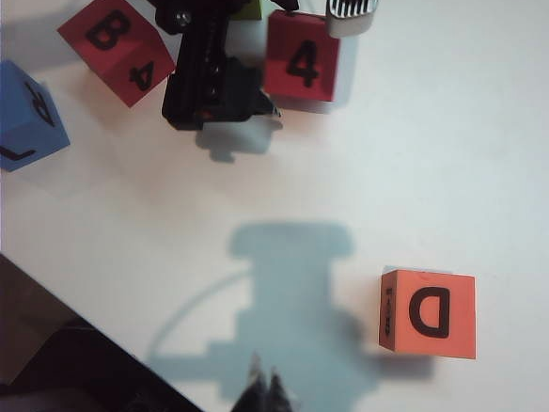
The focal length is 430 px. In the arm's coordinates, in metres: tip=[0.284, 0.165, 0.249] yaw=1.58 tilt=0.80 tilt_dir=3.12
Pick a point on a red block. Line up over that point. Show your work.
Red block: pixel (119, 45)
Spot straight below the gripper: (287, 346)
Gap right in the image ≈ -0.122 m
Gap up in the image ≈ 0.202 m
Image right, in the arm's axes = (cos(yaw), sin(yaw)) = (cos(1.58), sin(1.58)) = (-0.009, 1.000)
Image up, in the arm's axes = (-sin(yaw), cos(yaw)) = (-1.000, -0.009)
Move = gap right * image right + gap up * image up = -0.122 * (-0.009, 1.000) + 0.202 * (-1.000, -0.009) = (-0.201, -0.124) m
Target = tip + move = (0.284, 0.165) + (-0.201, -0.124) = (0.083, 0.041) m
Distance to move = sqrt((-0.201)^2 + (-0.124)^2) = 0.236 m
Already lined up (within 0.02 m)? 0.236 >= 0.02, so no
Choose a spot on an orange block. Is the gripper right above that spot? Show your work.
Orange block: pixel (427, 307)
Spot straight below the gripper: (287, 346)
Gap right in the image ≈ 0.087 m
Gap up in the image ≈ 0.028 m
Image right, in the arm's axes = (cos(yaw), sin(yaw)) = (cos(1.58), sin(1.58)) = (-0.009, 1.000)
Image up, in the arm's axes = (-sin(yaw), cos(yaw)) = (-1.000, -0.009)
Move = gap right * image right + gap up * image up = 0.087 * (-0.009, 1.000) + 0.028 * (-1.000, -0.009) = (-0.029, 0.087) m
Target = tip + move = (0.284, 0.165) + (-0.029, 0.087) = (0.255, 0.252) m
Distance to move = sqrt((-0.029)^2 + 0.087^2) = 0.092 m
Lined up (within 0.02 m)? 0.092 >= 0.02, so no
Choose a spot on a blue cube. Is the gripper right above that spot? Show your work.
Blue cube: pixel (32, 131)
Spot straight below the gripper: (287, 346)
Gap right in the image ≈ -0.182 m
Gap up in the image ≈ 0.143 m
Image right, in the arm's axes = (cos(yaw), sin(yaw)) = (cos(1.58), sin(1.58)) = (-0.009, 1.000)
Image up, in the arm's axes = (-sin(yaw), cos(yaw)) = (-1.000, -0.009)
Move = gap right * image right + gap up * image up = -0.182 * (-0.009, 1.000) + 0.143 * (-1.000, -0.009) = (-0.141, -0.183) m
Target = tip + move = (0.284, 0.165) + (-0.141, -0.183) = (0.143, -0.018) m
Distance to move = sqrt((-0.141)^2 + (-0.183)^2) = 0.231 m
Lined up (within 0.02 m)? 0.231 >= 0.02, so no
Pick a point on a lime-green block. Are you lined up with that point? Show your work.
Lime-green block: pixel (251, 10)
Spot straight below the gripper: (287, 346)
Gap right in the image ≈ -0.038 m
Gap up in the image ≈ 0.265 m
Image right, in the arm's axes = (cos(yaw), sin(yaw)) = (cos(1.58), sin(1.58)) = (-0.009, 1.000)
Image up, in the arm's axes = (-sin(yaw), cos(yaw)) = (-1.000, -0.009)
Move = gap right * image right + gap up * image up = -0.038 * (-0.009, 1.000) + 0.265 * (-1.000, -0.009) = (-0.265, -0.040) m
Target = tip + move = (0.284, 0.165) + (-0.265, -0.040) = (0.019, 0.125) m
Distance to move = sqrt((-0.265)^2 + (-0.040)^2) = 0.268 m
Lined up (within 0.02 m)? 0.268 >= 0.02, so no
